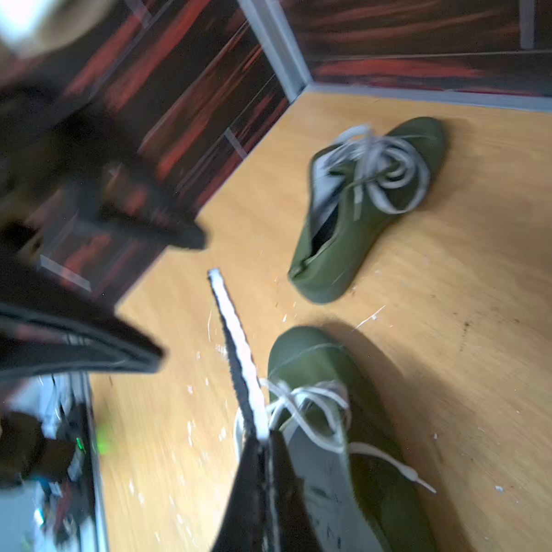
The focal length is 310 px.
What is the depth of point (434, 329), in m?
0.294
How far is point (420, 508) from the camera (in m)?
0.218
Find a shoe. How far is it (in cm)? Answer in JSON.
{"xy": [370, 175], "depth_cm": 32.5}
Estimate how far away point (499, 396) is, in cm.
24.4
